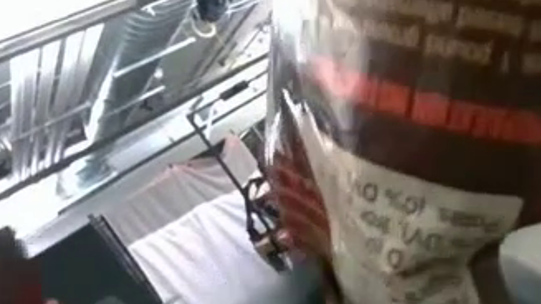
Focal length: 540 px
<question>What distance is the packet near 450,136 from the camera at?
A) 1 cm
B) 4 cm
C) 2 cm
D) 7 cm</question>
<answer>D</answer>
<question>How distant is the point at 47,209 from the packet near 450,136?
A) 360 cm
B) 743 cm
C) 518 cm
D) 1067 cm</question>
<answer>C</answer>
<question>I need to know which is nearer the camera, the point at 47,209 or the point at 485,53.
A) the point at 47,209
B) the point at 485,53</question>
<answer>B</answer>
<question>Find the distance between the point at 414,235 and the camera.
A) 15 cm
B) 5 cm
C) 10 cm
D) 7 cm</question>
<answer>D</answer>
